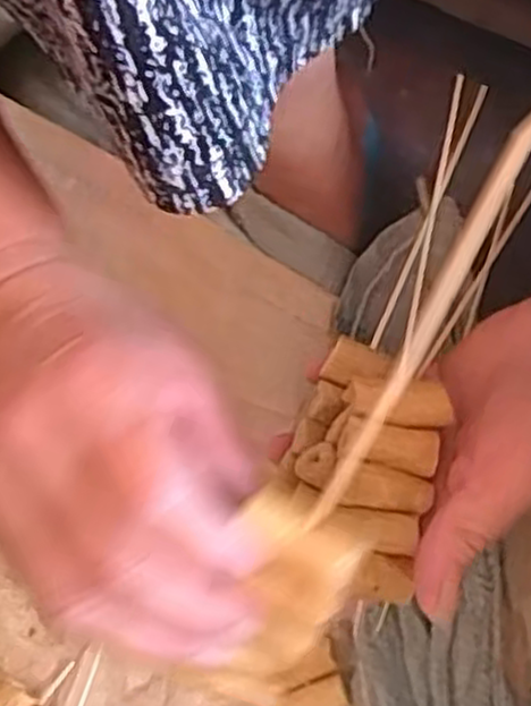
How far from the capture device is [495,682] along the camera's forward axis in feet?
1.312

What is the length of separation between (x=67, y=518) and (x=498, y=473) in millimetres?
152

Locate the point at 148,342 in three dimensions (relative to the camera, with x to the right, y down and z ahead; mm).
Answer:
(-35, -3, 259)

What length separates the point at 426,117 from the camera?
1.847 ft

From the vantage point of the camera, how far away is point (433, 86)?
1.837 feet

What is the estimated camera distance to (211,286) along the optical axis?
0.477 m

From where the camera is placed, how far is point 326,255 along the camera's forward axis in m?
0.442

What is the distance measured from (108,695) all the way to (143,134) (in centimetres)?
33.1

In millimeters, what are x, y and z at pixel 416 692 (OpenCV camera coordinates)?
(75, 167, 408)

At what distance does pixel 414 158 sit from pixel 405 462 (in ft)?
0.966

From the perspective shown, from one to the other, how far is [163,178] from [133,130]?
1.7 centimetres

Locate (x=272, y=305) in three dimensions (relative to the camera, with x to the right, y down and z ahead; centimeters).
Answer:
(0.5, -2.5, 45.5)

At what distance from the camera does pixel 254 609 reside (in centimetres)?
24.5

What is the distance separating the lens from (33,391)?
23.2 cm

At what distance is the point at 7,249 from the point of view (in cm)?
28.1

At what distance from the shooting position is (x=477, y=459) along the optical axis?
307 mm
